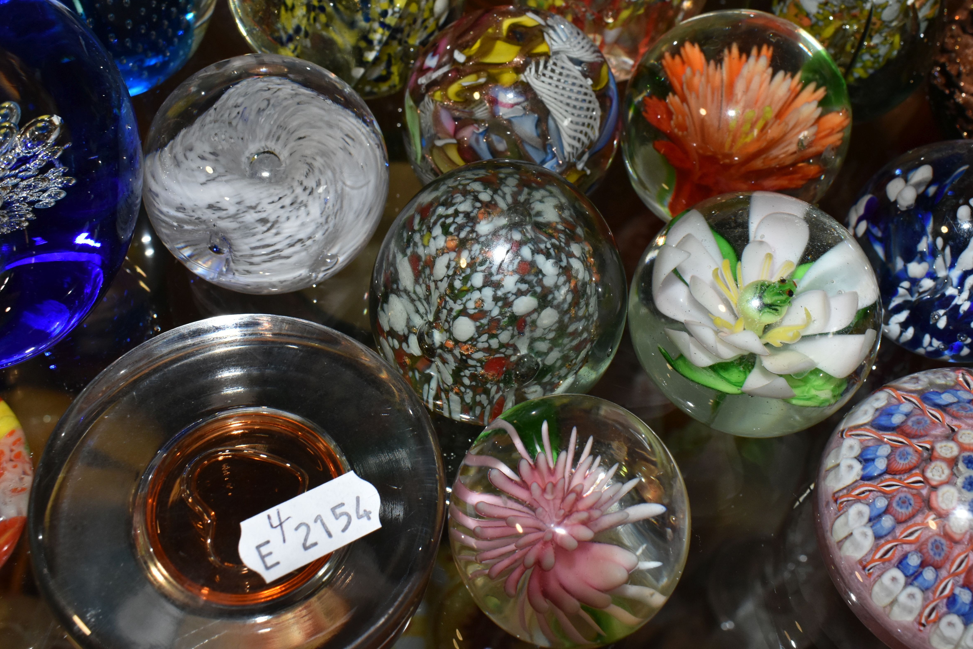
From this photo, how wide is the clear glass paperweight @ (263,174)?
1) 12 centimeters
2) 6 centimeters
2
How far apart are the white price label @ (309,526) and the white glass petal @ (842,273) in real space, point to point?
1) 14 centimeters
2) 21 centimeters
1
Measure longest side of the white price label @ (309,526).
1) 6 centimeters
2) 3 centimeters
3) 2 centimeters
2
Does a 3 centimeters opening suffice to grasp the amber glass base @ (224,499) across its width?
1) Yes
2) No
2
What's the camera's distance to the white glass petal @ (842,273)?
1) 14 centimeters
2) 31 centimeters
2
Judging by the image, how wide do you think the glass sphere @ (498,290) is?
1) 11 centimeters
2) 4 centimeters
3) 2 centimeters
4) 6 centimeters
4
